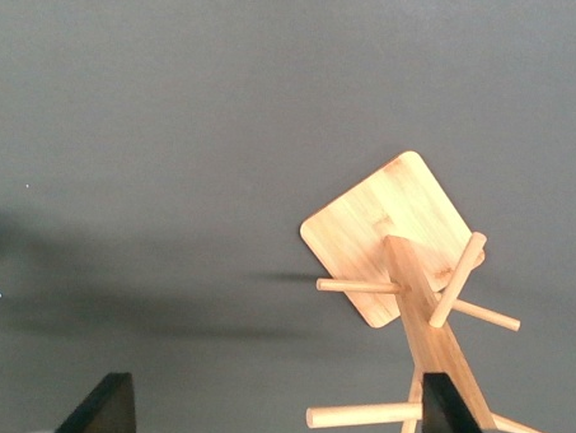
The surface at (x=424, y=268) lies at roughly 0.565 m from the camera.
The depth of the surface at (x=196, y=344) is 0.625 m.
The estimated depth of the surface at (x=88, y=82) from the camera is 0.552 m.
